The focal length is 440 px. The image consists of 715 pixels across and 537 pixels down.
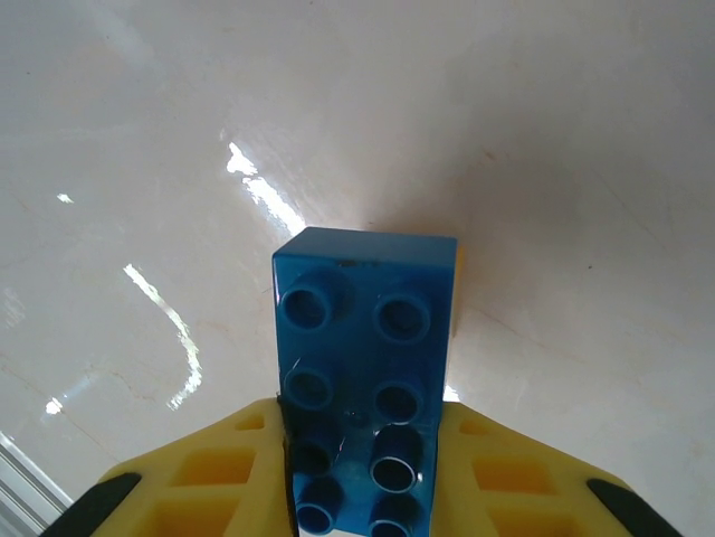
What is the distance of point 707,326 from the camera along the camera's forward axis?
0.12m

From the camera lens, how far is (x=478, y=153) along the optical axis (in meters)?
0.12

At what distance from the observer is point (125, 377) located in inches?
7.60

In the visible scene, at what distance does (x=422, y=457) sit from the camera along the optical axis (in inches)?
3.21

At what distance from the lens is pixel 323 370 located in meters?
0.08

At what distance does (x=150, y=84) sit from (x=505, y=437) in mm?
141

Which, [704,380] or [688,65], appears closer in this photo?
[688,65]

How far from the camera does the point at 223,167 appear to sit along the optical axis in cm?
14.1

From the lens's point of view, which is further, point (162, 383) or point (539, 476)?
point (162, 383)

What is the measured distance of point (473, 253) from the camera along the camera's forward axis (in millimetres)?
128

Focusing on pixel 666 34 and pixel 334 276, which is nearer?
pixel 334 276

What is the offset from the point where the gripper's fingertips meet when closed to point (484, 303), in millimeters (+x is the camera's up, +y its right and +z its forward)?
(23, 38, 39)

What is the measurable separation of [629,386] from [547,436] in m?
0.03

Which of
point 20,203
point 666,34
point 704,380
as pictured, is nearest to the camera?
point 666,34

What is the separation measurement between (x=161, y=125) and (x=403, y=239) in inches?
3.99

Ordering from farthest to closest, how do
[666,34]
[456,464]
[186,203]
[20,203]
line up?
[20,203] > [186,203] > [666,34] > [456,464]

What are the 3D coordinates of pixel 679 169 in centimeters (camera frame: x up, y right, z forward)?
(2.4, 7.9, 10.5)

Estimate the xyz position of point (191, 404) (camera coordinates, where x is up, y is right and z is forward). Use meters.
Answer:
(-0.058, -0.070, 0.187)

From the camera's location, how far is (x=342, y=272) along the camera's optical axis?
0.07m

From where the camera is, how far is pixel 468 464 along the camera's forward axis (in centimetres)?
6.7

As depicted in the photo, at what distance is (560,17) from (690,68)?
0.03 m

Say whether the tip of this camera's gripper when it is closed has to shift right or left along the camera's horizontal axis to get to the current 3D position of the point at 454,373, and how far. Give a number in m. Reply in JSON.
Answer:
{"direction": "right", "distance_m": 0.031}

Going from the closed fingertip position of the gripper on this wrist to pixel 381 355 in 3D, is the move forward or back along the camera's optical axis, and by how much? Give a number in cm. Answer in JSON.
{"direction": "back", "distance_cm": 1.8}

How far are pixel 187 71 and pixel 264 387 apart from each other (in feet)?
0.38

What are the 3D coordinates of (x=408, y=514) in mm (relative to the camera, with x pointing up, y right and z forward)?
(-47, 10, 83)

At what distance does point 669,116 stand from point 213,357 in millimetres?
164

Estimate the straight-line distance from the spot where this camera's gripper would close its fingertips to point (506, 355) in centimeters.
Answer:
6.3
